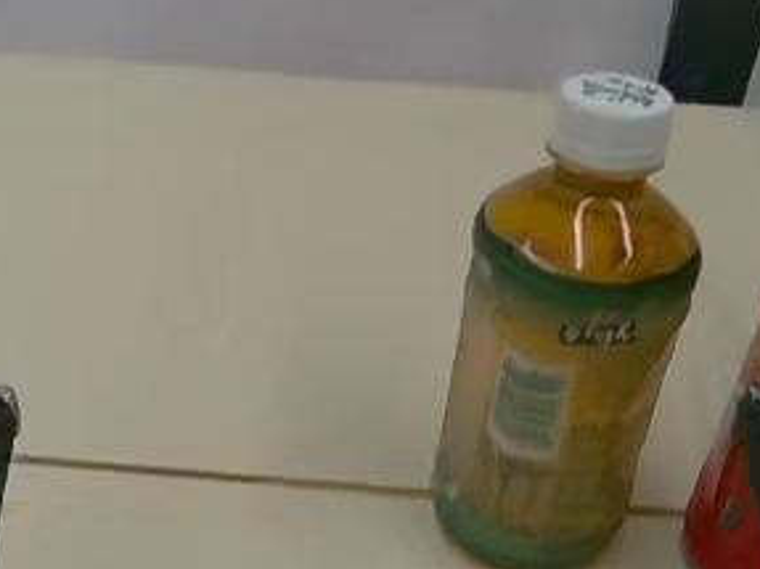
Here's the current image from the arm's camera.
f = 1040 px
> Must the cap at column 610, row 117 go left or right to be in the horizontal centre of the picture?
left
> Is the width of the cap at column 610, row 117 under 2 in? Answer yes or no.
yes
